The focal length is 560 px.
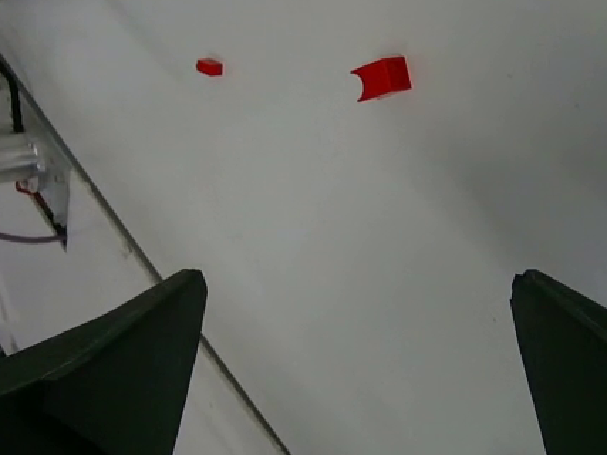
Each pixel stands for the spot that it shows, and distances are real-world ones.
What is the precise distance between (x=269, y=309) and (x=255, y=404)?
0.098m

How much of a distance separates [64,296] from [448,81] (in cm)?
63.5

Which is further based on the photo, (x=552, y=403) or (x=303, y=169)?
(x=303, y=169)

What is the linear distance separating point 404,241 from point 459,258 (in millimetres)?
34

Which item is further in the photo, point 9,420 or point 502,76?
point 502,76

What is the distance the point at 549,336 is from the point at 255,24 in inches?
10.81

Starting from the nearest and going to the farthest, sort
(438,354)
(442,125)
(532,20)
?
(532,20)
(442,125)
(438,354)

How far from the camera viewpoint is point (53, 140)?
634mm

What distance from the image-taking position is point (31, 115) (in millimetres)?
657

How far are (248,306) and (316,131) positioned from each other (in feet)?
0.530

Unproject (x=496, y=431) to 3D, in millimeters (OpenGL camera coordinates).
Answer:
(99, -104, -280)

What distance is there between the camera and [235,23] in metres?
0.348

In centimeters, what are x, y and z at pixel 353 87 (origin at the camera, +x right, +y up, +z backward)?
(2.6, 7.3, -29.0)

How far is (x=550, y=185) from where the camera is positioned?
22.2cm

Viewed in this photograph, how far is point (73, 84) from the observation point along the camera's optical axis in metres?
0.560

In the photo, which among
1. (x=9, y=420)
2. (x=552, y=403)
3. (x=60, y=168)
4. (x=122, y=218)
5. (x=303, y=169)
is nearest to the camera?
(x=9, y=420)

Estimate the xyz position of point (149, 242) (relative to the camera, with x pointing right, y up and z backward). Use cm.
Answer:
(-13.7, -1.3, -52.3)

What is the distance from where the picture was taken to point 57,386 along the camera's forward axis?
3.30 inches

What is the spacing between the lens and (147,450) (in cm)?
11.6

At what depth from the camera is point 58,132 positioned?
621mm

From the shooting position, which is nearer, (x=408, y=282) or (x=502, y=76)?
(x=502, y=76)

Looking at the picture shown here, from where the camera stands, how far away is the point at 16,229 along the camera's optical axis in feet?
2.689

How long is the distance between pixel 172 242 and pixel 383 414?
9.39 inches
